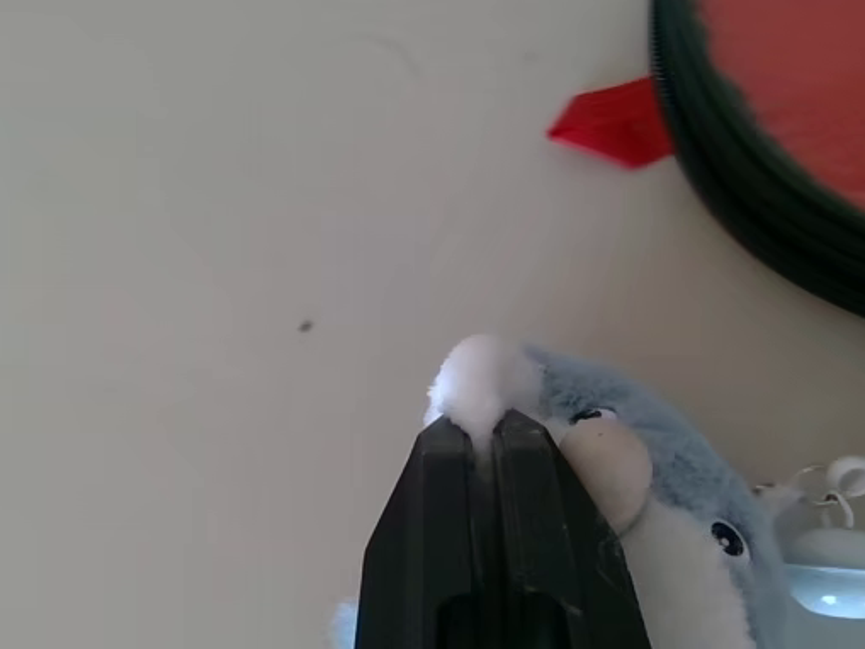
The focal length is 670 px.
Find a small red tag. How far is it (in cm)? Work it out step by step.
Location: (617, 124)
Edge pixels: (569, 144), (661, 113)
Apparent size = sqrt((661 - 569)^2 + (144 - 113)^2) = 97 px
Physical size ≈ 2.6 cm
Distance from the camera = focal length * physical size / apparent size = 670 * 2.6 / 97 = 18.0 cm
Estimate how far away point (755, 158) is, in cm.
16.4
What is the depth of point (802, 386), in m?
0.155
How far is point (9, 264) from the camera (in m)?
0.250
